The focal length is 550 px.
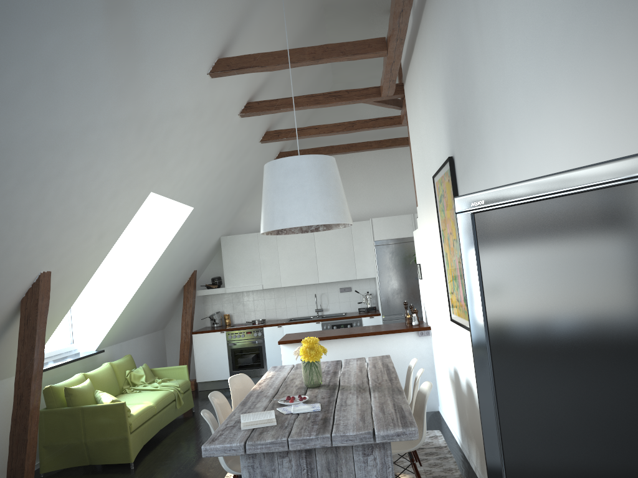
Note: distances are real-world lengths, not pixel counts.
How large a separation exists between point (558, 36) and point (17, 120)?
2.87 metres

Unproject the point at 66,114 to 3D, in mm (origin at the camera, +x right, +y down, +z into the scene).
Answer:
(-1618, -798, 3548)

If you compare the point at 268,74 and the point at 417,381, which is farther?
the point at 268,74

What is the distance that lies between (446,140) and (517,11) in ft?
5.84

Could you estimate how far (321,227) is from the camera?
4.44 metres

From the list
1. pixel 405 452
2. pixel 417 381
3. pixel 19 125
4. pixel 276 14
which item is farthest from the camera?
pixel 276 14

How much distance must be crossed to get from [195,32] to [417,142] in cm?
232

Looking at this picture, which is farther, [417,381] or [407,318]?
[407,318]

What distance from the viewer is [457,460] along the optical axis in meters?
4.45

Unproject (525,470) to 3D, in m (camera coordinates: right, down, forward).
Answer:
(0.32, 0.36, 0.86)

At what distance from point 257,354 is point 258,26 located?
495 cm

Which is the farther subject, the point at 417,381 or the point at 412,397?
the point at 412,397

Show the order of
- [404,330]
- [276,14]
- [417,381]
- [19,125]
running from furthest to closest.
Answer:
[404,330]
[276,14]
[417,381]
[19,125]

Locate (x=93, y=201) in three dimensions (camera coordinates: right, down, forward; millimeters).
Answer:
(-1854, -304, 4536)

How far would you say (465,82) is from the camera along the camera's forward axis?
3162mm

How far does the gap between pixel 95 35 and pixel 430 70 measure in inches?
94.1

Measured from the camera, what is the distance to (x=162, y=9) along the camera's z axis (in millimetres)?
3770

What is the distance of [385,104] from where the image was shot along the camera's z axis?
6487 millimetres

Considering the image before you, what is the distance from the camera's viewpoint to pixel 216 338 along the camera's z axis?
849 centimetres

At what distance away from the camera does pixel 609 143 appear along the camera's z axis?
1.53 meters

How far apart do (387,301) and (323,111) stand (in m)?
3.39

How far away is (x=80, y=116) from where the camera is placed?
3.68 meters

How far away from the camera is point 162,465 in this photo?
16.8 feet
